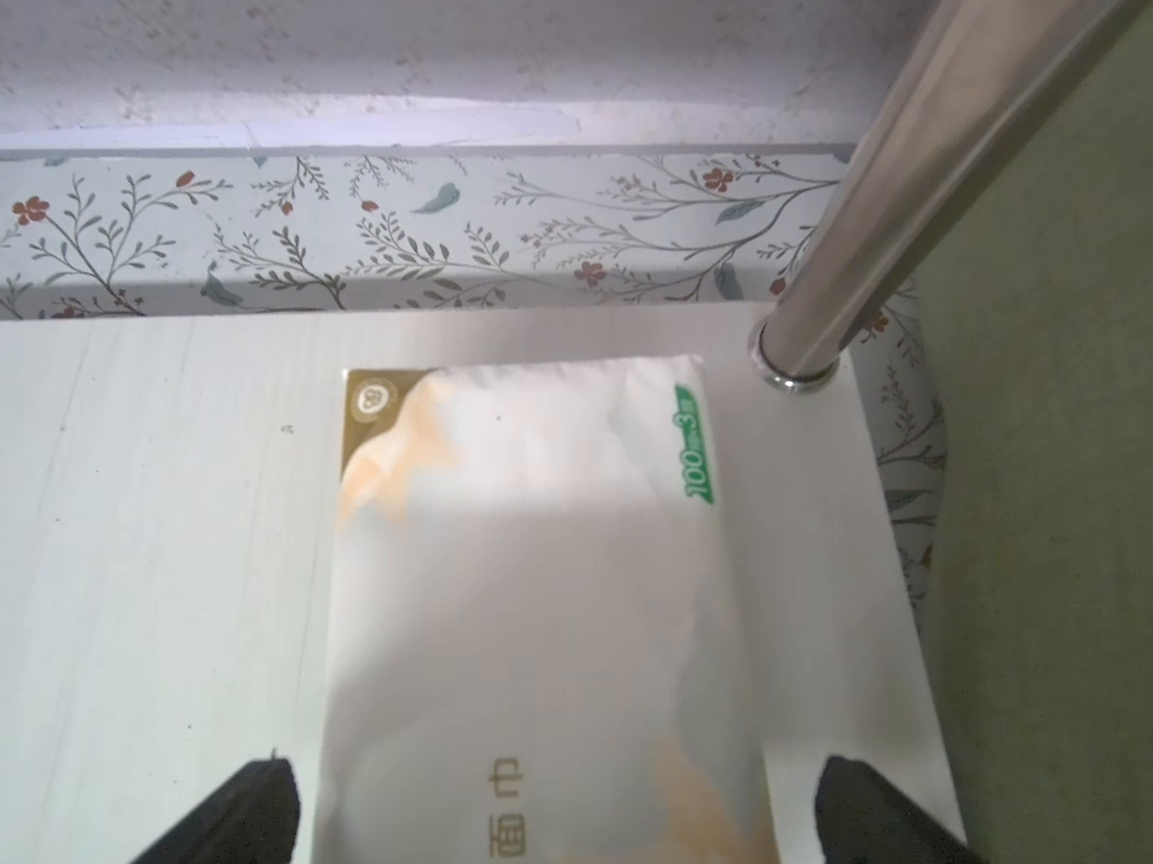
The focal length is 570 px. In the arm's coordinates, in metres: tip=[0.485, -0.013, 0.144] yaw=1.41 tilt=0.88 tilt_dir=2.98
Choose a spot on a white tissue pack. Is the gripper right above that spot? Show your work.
White tissue pack: at (542, 837)
Spot straight below the gripper: (558, 796)
Gap right in the picture ≈ -0.003 m
Gap up in the picture ≈ -0.007 m
Picture right, in the arm's axes = (cos(yaw), sin(yaw)) = (cos(1.41), sin(1.41)) = (0.160, 0.987)
Picture up, in the arm's axes = (-sin(yaw), cos(yaw)) = (-0.987, 0.160)
Move = gap right × picture right + gap up × picture up = -0.003 × (0.160, 0.987) + (-0.007) × (-0.987, 0.160) = (0.006, -0.004) m
Goal = tip + move = (0.485, -0.013) + (0.006, -0.004) = (0.491, -0.017) m
Length of the move = √(0.006² + (-0.004)²) = 0.007 m
Lined up (within 0.02 m)? 0.007 < 0.02, so yes
